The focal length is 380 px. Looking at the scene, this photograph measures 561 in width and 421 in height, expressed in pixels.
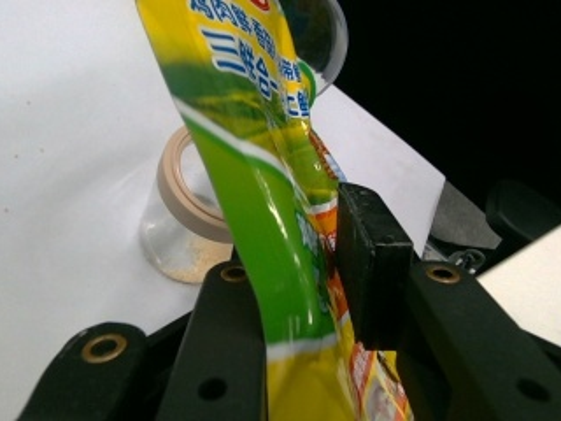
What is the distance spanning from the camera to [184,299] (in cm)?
27.0

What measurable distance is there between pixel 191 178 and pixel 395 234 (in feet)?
0.570

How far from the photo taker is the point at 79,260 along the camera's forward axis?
252 millimetres

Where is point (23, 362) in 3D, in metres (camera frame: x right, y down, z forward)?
(-0.146, 0.086, 0.212)

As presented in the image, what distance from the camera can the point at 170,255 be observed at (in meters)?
0.280

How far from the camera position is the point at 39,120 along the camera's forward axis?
0.287m

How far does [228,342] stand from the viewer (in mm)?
59

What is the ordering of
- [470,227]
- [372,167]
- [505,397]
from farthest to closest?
[470,227] > [372,167] > [505,397]

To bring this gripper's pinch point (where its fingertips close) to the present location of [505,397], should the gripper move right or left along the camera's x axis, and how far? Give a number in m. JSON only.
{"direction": "right", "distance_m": 0.019}

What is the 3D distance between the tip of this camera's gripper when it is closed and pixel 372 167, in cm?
34.3

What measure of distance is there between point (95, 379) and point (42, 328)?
0.213m

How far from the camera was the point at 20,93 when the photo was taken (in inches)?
11.42

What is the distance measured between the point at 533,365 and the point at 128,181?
29.1cm

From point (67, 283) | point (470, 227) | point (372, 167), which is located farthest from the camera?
point (470, 227)

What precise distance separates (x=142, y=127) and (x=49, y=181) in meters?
0.090

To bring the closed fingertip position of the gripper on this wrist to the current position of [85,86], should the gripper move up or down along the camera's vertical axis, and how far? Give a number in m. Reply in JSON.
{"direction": "up", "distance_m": 0.107}

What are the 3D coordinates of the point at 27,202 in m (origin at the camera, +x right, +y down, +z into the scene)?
(-0.172, -0.005, 0.255)

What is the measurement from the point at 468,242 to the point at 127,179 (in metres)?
1.554

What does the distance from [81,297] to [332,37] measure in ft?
0.730

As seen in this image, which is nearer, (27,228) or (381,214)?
(381,214)

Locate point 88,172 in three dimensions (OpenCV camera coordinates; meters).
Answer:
(-0.145, -0.028, 0.284)

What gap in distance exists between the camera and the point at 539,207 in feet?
1.368

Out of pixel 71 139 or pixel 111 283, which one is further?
pixel 71 139

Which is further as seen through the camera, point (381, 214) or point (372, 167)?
point (372, 167)

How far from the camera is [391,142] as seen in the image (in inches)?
18.79

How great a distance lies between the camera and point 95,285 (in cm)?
24.9

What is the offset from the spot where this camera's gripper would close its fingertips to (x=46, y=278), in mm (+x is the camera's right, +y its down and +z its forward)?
(-157, 41, 126)
